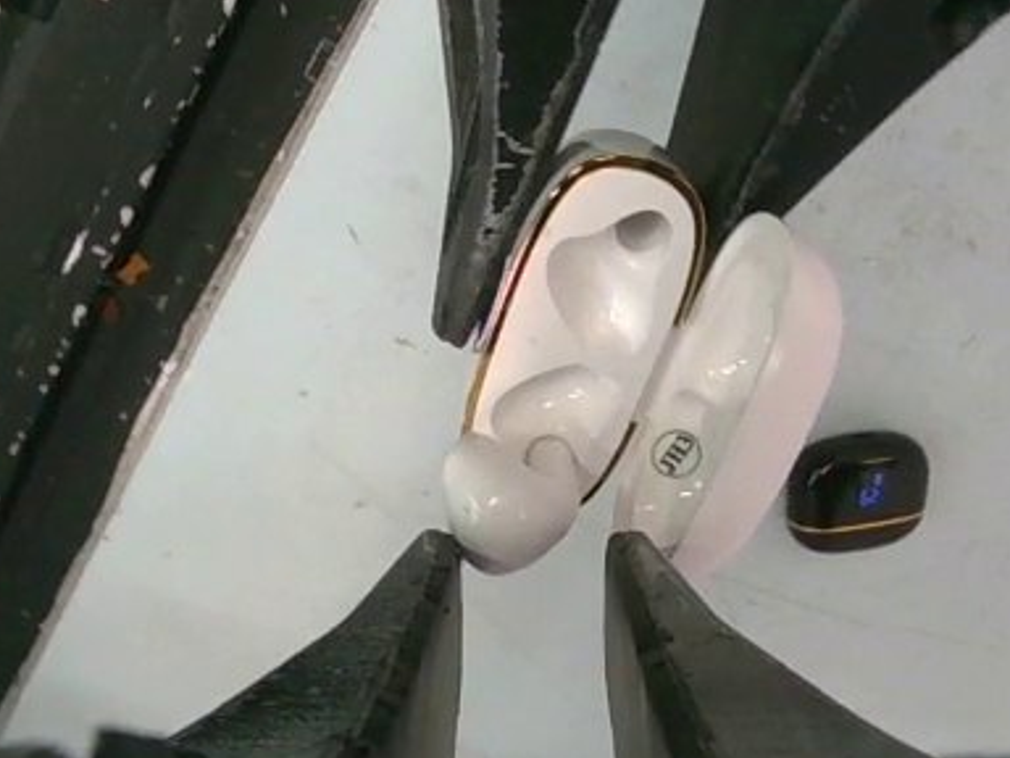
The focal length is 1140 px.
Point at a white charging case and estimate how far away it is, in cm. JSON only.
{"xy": [653, 372], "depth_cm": 15.4}
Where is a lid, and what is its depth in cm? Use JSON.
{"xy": [737, 388], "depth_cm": 13.6}
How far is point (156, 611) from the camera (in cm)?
38.5
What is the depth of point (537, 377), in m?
0.15
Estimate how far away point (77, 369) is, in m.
0.35
